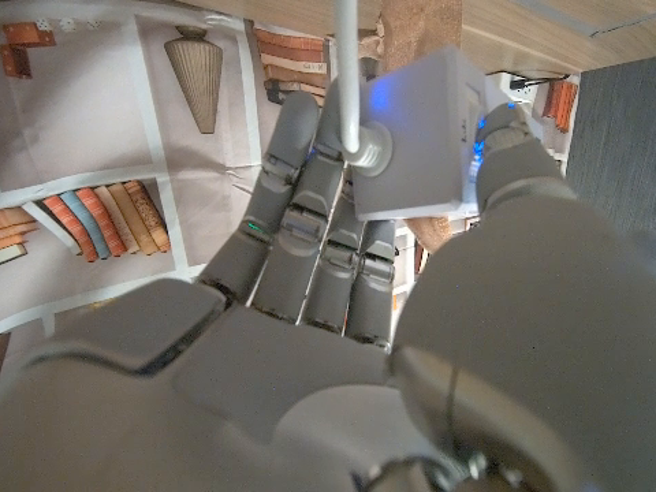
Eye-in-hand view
What's the z-distance of the strip seen at (x=431, y=130) from the camera? (in cm) Return JSON. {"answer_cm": 10.5}
Say how far the surface at (x=51, y=293) is from the strip seen at (x=431, y=130). (in cm) Return JSON. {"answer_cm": 58.4}
Is the surface at (x=135, y=88) in excess of 30 centimeters from the lens? Return JSON. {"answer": true}
Distance of the surface at (x=175, y=133) relative to the surface at (x=135, y=88)? (in cm) Return JSON. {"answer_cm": 6.9}
For the surface at (x=183, y=26) and the surface at (x=298, y=170), which is farther from the camera? Return JSON. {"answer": "surface at (x=183, y=26)"}
Work out how far the surface at (x=125, y=183) is from the camera's viewpoint. (in cm) Return JSON. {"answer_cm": 48.4}
Distance from the surface at (x=298, y=170) to the surface at (x=133, y=146)? (in cm) Return JSON. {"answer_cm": 47.5}
Camera-to-surface at (x=175, y=133) range? (in cm) Return JSON. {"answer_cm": 50.0}
